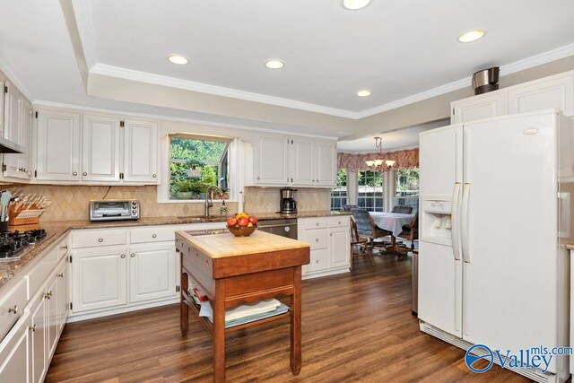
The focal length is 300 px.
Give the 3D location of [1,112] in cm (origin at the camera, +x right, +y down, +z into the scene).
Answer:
(-208, -57, 219)

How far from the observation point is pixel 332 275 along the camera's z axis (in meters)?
4.55

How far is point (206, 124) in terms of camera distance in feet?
13.0

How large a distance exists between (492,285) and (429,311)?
0.64 metres

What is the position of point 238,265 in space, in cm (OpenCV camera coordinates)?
(-29, 44, 179)

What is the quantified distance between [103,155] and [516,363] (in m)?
4.13

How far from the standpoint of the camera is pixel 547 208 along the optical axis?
194 centimetres

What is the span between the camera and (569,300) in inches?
79.9

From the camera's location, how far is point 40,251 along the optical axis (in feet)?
5.69

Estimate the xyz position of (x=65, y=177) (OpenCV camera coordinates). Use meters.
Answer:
(-2.29, -0.15, 3.12)

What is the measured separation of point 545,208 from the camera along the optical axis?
1950 mm

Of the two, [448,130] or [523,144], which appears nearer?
[523,144]

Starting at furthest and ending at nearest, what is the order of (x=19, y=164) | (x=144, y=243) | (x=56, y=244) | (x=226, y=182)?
(x=226, y=182) → (x=144, y=243) → (x=19, y=164) → (x=56, y=244)

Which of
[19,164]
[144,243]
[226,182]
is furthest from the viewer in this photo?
[226,182]

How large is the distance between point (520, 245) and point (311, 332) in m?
1.78

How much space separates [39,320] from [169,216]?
2217 mm

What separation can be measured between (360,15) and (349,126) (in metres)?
2.61

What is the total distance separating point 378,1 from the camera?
1.99m

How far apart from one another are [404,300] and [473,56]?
2674 millimetres

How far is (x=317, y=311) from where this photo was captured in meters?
3.21

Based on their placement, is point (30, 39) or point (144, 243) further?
point (144, 243)

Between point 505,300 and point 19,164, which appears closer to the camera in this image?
point 505,300

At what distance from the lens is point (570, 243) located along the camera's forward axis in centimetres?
207
